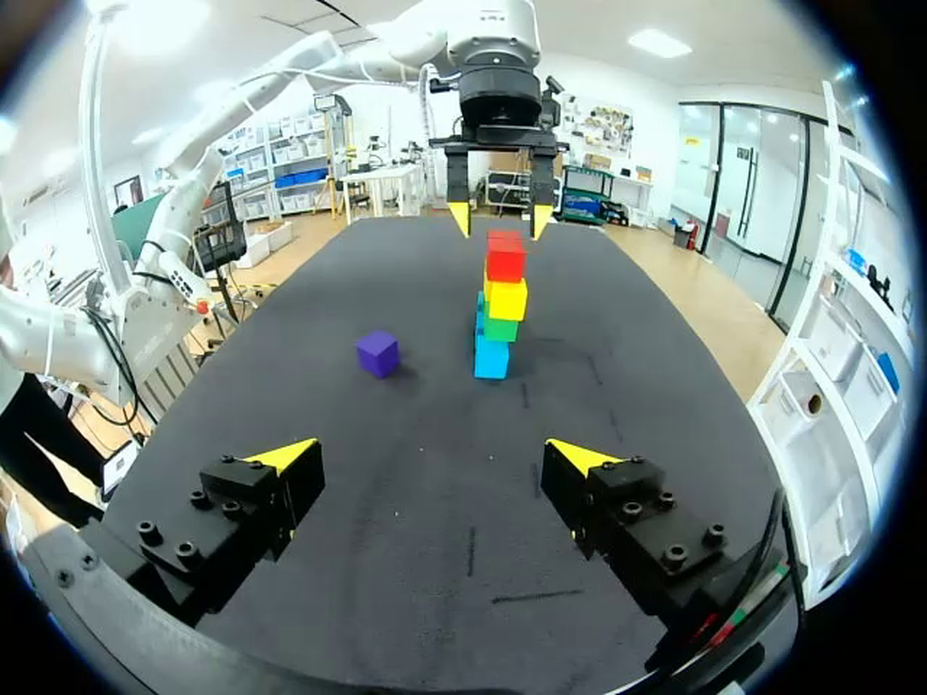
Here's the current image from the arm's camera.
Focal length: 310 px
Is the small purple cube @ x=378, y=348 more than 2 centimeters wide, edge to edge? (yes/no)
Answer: yes
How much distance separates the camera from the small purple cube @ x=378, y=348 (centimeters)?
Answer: 28.5 centimeters
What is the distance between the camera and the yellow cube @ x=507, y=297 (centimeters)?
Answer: 25.6 centimeters
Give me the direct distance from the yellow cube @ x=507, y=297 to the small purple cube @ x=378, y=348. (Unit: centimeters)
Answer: 12.7 centimeters
